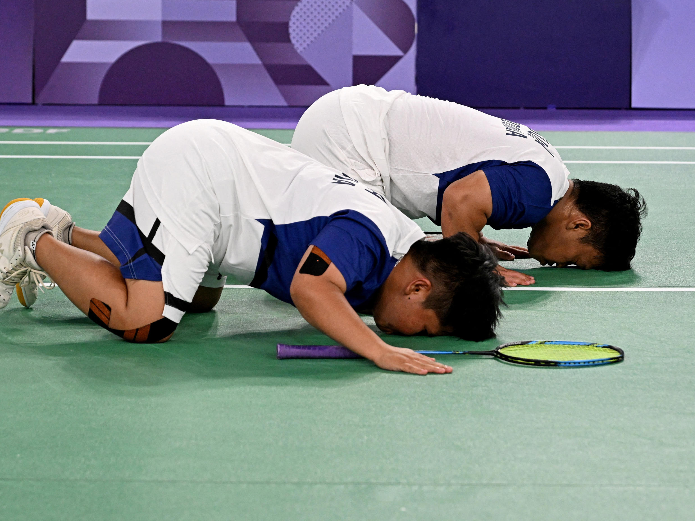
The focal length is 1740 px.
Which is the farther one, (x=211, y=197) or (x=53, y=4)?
(x=53, y=4)

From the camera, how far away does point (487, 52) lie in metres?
20.4

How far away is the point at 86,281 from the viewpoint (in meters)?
6.87

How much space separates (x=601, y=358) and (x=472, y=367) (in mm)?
479

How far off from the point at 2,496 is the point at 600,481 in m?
1.58

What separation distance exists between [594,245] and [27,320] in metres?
2.94

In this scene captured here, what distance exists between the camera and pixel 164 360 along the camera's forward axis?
6.45 metres

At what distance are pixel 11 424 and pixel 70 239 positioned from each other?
2889mm

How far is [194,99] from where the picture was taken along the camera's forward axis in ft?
67.5

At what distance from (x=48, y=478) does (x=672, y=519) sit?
1.64 metres

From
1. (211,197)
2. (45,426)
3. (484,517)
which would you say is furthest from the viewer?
(211,197)

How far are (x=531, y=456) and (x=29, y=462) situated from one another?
1408 mm

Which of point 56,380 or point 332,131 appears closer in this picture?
point 56,380

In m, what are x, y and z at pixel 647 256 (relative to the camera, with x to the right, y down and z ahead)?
(1.65, -0.02, 9.61)

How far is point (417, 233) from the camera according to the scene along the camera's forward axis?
6.63 meters

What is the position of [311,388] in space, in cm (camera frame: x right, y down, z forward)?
(-12, 44, 592)

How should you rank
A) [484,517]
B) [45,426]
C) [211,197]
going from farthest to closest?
[211,197]
[45,426]
[484,517]

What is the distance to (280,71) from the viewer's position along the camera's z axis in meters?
20.2

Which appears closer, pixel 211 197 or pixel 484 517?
pixel 484 517

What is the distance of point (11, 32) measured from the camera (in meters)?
19.5

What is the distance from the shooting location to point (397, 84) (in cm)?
2018

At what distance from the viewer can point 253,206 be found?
6817 mm

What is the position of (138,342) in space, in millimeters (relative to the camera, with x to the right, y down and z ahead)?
(-819, 321, 6804)
